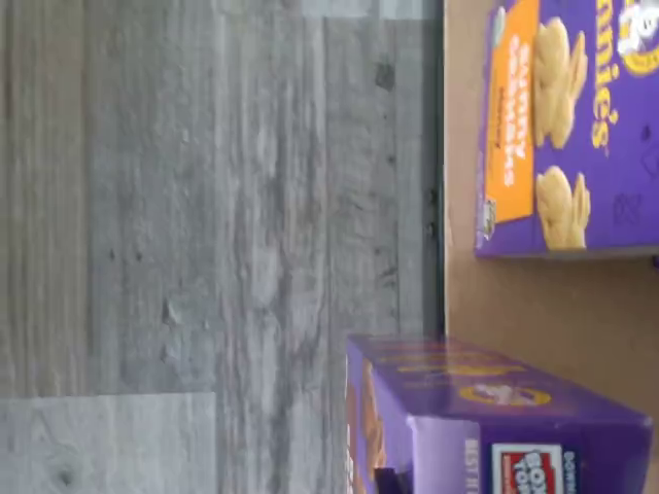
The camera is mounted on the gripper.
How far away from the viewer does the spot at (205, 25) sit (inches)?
16.1in
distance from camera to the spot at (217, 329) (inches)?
16.0in
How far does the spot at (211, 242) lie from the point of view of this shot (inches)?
16.1in
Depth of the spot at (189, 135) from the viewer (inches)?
16.1in
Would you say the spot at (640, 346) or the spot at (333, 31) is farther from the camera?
the spot at (333, 31)
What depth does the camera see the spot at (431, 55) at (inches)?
16.7in
